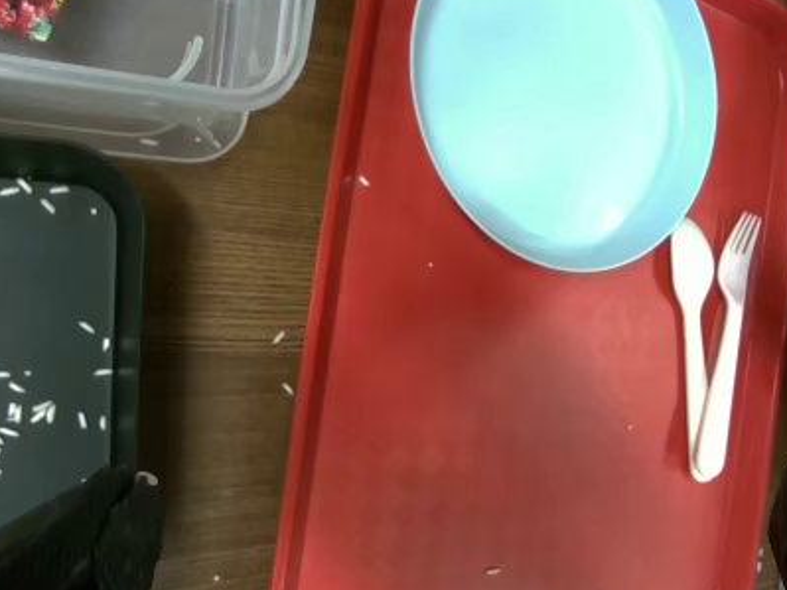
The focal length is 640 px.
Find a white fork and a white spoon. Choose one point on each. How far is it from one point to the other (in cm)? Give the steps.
White fork: at (738, 249), depth ≈ 38.8 cm
White spoon: at (691, 249), depth ≈ 36.9 cm
Offset in the image plane ≈ 3.6 cm
Depth offset = 38.8 - 36.9 = 1.9 cm
Total distance = √(offset in the image plane² + depth offset²) = √(3.6² + 1.9²) = 4.1 cm
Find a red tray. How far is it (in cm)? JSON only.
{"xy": [490, 454], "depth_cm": 32.1}
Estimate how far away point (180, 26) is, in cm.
25.0
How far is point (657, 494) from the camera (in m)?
0.372
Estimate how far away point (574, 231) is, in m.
0.338
